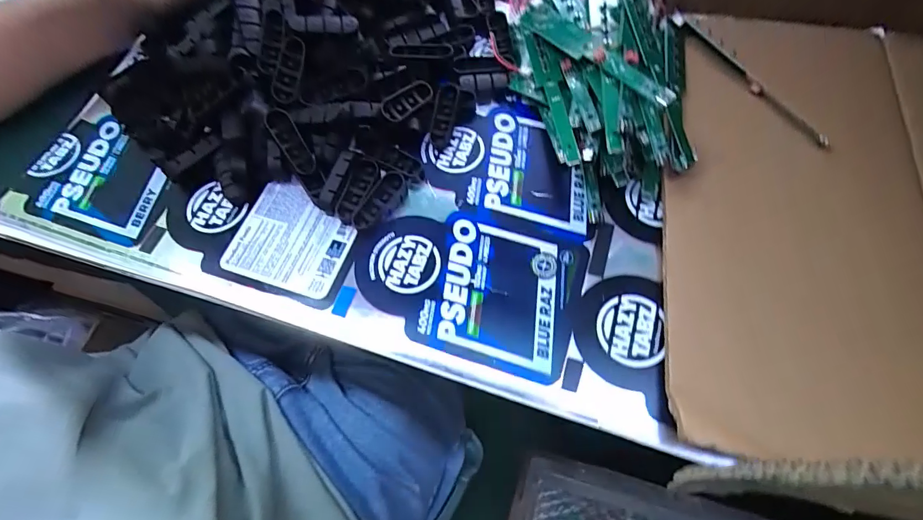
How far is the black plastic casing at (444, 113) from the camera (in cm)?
32.5
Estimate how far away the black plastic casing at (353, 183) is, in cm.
30.6
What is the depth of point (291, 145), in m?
0.31
